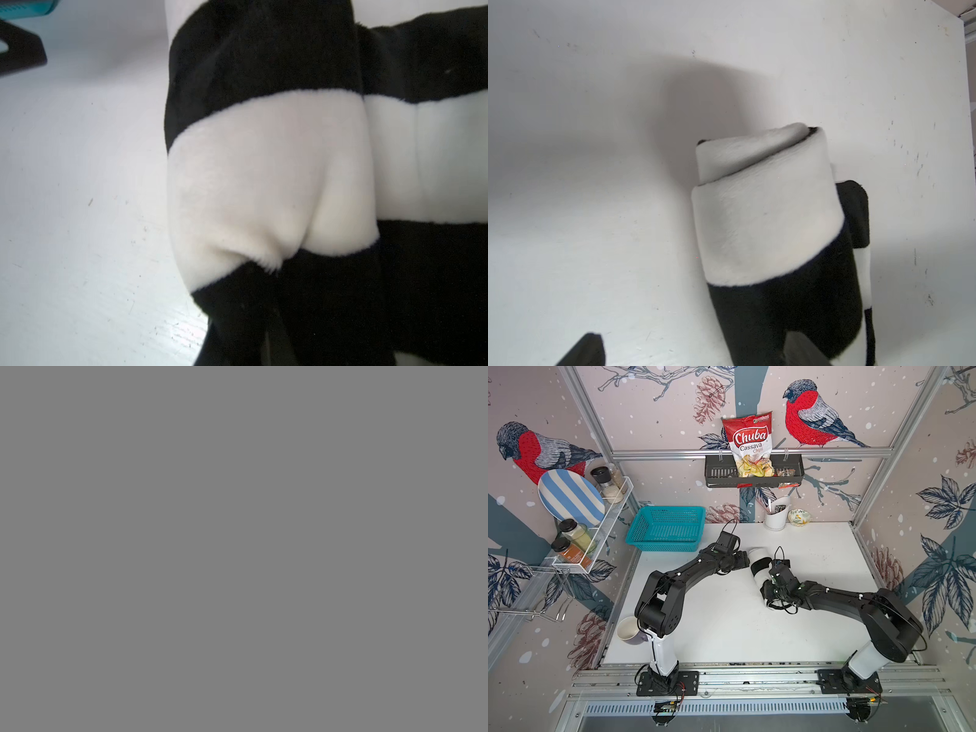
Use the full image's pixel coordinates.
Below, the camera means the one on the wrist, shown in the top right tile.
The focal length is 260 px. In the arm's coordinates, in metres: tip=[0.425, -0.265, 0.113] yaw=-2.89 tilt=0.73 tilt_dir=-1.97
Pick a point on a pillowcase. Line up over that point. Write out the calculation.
Pillowcase: at (768, 226)
Going straight down, the gripper lands at: (630, 286)
Gap right in the picture ≈ 0.048 m
Gap up in the picture ≈ 0.039 m
Picture right, in the arm's axes = (cos(yaw), sin(yaw)) = (cos(-2.89), sin(-2.89)) = (-0.969, -0.249)
Picture up, in the arm's axes = (-sin(yaw), cos(yaw)) = (0.249, -0.969)
Move = gap right × picture right + gap up × picture up = 0.048 × (-0.969, -0.249) + 0.039 × (0.249, -0.969) = (-0.037, -0.050) m
New position = tip + move = (0.425, -0.265) + (-0.037, -0.050) = (0.388, -0.315) m
Length of the move = √((-0.037)² + (-0.050)²) = 0.062 m
Already lined up (within 0.02 m)? 0.062 ≥ 0.02, so no
